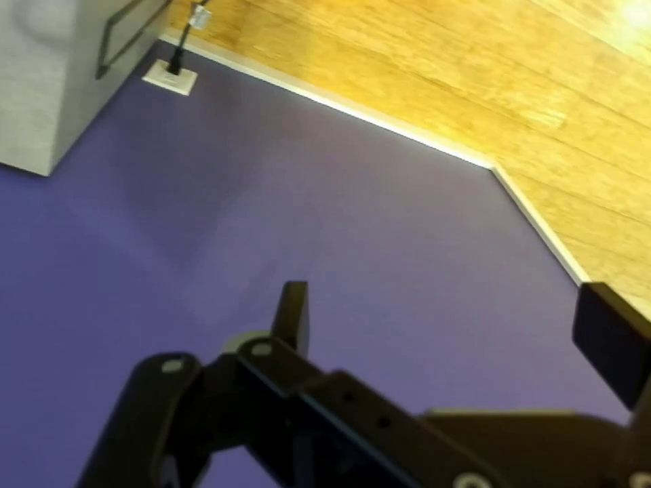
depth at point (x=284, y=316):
13 cm
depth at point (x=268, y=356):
11 cm
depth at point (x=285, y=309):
14 cm
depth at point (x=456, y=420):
9 cm
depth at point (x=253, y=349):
11 cm
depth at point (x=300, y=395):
9 cm
